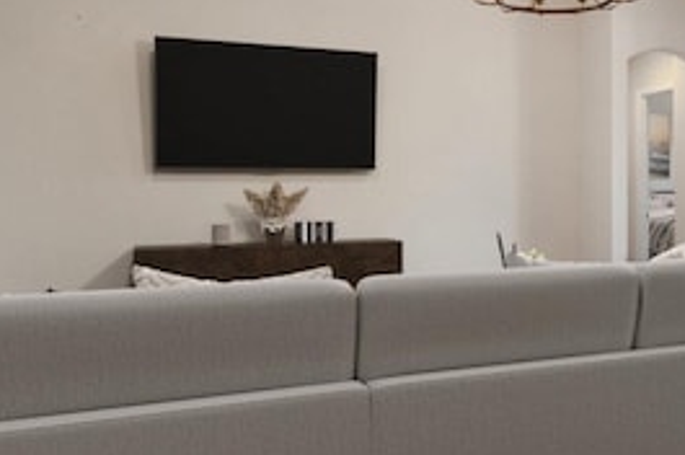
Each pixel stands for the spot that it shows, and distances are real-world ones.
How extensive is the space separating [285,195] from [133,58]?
59.2 inches

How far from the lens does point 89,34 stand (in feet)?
19.2

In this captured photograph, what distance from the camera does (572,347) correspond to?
2.57 meters

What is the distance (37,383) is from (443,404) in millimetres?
1111

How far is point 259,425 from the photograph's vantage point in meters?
2.24

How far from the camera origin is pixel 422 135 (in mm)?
6564

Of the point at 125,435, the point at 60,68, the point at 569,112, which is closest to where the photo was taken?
the point at 125,435

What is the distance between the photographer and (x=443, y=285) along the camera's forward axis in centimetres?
243

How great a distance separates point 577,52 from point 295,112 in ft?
9.23

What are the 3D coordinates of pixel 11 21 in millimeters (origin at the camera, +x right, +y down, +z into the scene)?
(-2243, -1453, 5713)

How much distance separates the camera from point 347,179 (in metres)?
6.40

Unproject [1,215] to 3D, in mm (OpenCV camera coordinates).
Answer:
(-2274, -107, 5754)

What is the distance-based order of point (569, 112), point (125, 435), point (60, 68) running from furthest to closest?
point (569, 112) > point (60, 68) > point (125, 435)

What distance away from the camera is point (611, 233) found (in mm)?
6690

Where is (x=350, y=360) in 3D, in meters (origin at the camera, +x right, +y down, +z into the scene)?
(0.04, 0.40, 2.39)

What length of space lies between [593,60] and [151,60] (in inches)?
152

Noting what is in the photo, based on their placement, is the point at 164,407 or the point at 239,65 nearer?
the point at 164,407

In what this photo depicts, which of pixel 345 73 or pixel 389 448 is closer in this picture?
pixel 389 448

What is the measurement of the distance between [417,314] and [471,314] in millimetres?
186

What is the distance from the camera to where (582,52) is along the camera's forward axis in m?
6.98

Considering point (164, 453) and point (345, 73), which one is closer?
point (164, 453)

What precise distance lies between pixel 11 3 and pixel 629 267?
190 inches

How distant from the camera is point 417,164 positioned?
6.56m
